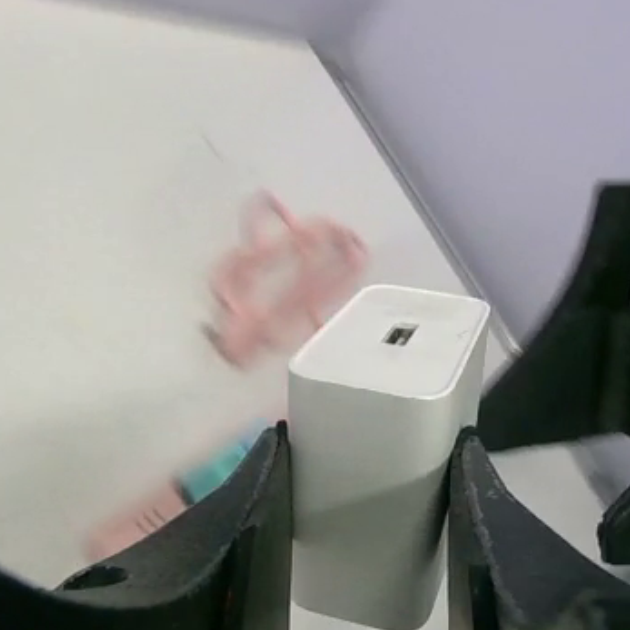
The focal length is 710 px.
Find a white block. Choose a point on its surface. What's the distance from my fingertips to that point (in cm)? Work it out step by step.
Where the fingertips would meet: pixel (381, 448), depth ≈ 14.9 cm
White block: pixel (385, 403), depth ≈ 12.3 cm
Forward = object depth − fingertip depth = 12.3 − 14.9 = -2.6 cm
Right of the fingertips ≈ 0.2 cm
Down from the fingertips ≈ -1.1 cm
Straight-line distance = √(forward² + right² + down²) = √((-2.6)² + 0.2² + (-1.1)²) = 2.8 cm
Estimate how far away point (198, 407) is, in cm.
49.4
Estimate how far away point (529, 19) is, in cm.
77.1
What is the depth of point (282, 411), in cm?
54.0
